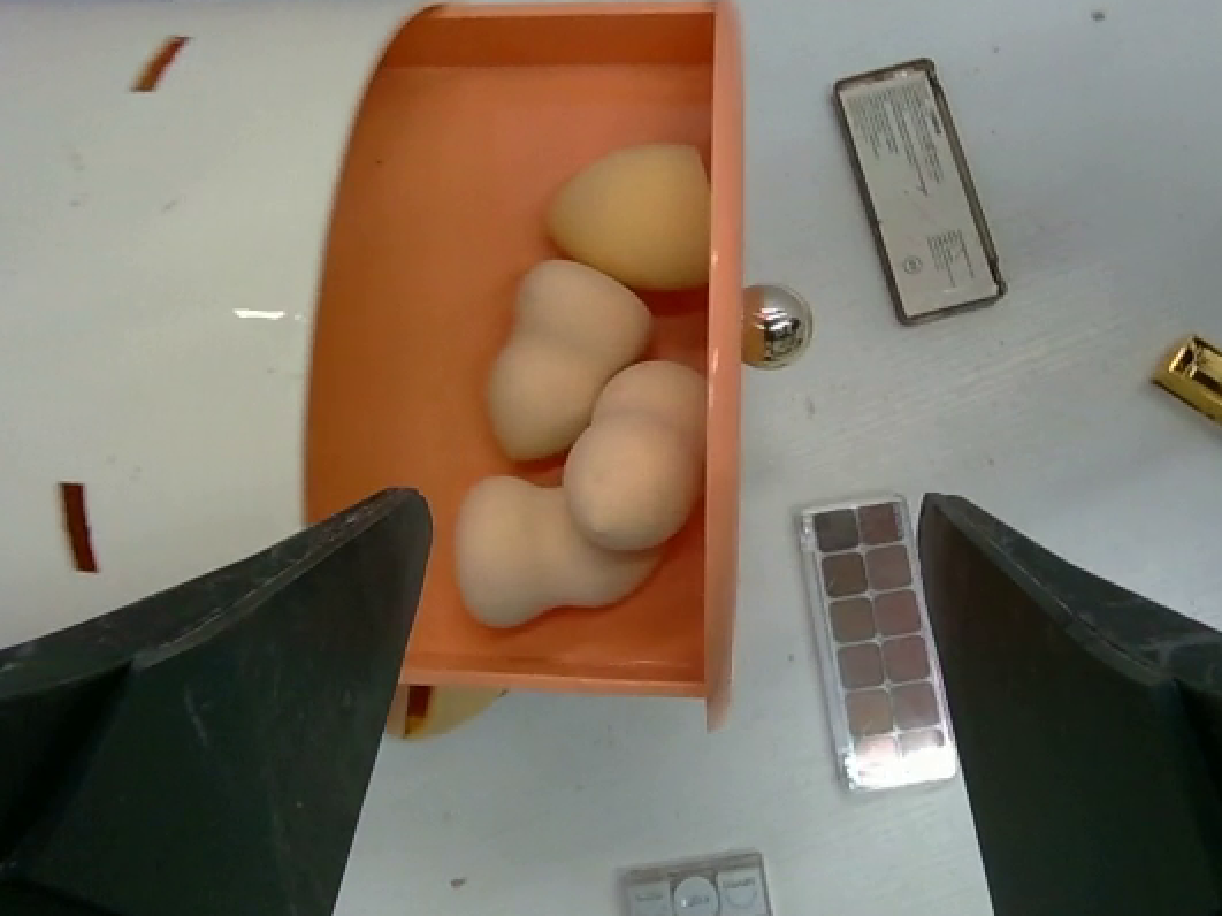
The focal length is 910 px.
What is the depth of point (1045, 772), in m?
0.095
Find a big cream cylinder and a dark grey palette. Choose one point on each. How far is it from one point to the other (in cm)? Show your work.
Big cream cylinder: at (143, 311), depth ~ 20.1 cm
Dark grey palette: at (919, 189), depth ~ 44.1 cm
Offset across the image ~ 24.7 cm
Depth offset = 44.1 - 20.1 = 24.0 cm
Distance = sqrt(offset across the image**2 + depth offset**2) = sqrt(24.7**2 + 24.0**2) = 34.4 cm
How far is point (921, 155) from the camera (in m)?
0.443
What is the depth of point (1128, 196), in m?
0.444
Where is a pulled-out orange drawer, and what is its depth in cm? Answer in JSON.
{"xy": [537, 81], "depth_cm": 27.9}
